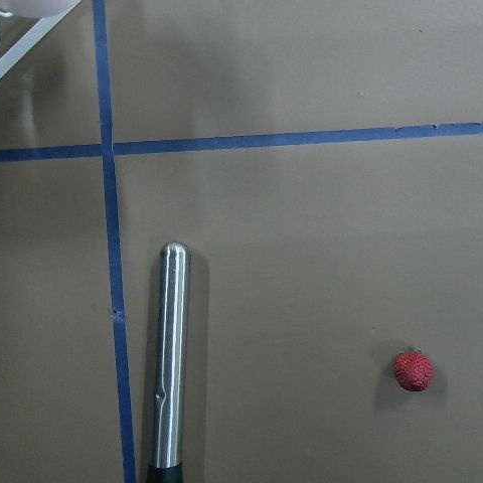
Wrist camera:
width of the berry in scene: 3.1 centimetres
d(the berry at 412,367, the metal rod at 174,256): 20.1 centimetres
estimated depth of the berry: 35.6 centimetres
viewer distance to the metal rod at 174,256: 36.0 centimetres
